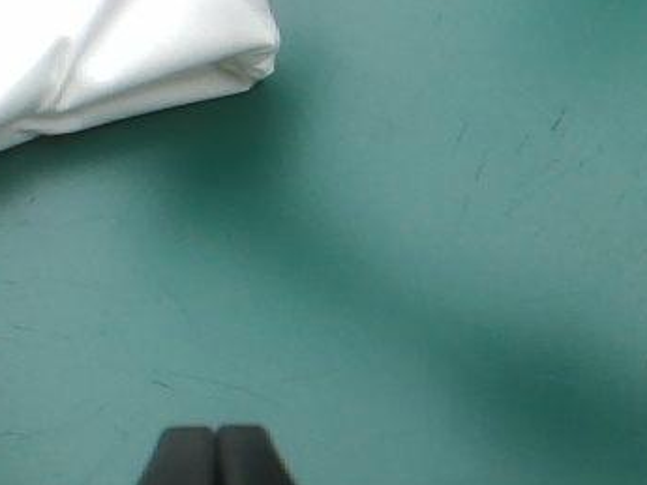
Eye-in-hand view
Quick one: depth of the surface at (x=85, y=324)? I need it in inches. 14.0 inches
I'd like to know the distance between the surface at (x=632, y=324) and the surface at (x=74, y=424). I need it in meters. 0.242 meters
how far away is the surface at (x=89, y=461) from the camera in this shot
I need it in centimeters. 33.6 centimeters
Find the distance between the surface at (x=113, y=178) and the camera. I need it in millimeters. 384 millimeters
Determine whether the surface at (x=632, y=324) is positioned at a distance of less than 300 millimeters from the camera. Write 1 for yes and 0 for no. 0
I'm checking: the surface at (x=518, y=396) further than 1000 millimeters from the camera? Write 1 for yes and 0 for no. 0
